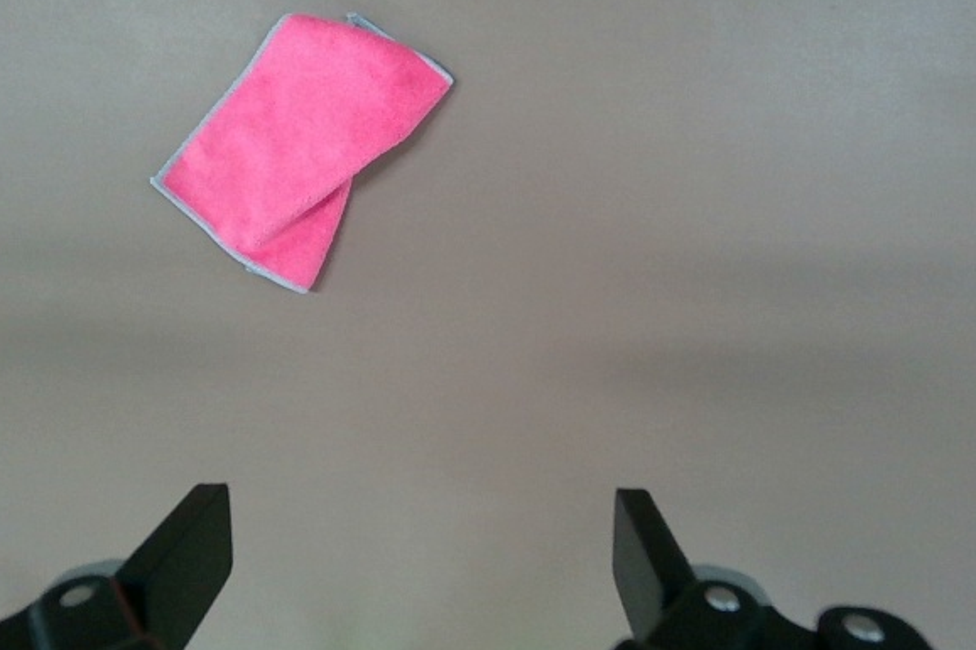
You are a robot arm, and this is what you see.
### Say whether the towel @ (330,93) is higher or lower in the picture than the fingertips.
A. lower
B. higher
B.

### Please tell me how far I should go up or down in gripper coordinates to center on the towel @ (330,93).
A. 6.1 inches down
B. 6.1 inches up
B.

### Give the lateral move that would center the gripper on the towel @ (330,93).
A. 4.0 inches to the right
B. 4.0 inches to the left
B.

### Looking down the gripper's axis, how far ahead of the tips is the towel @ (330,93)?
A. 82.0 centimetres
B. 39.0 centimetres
B.

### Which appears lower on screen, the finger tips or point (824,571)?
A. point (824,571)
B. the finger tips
A.

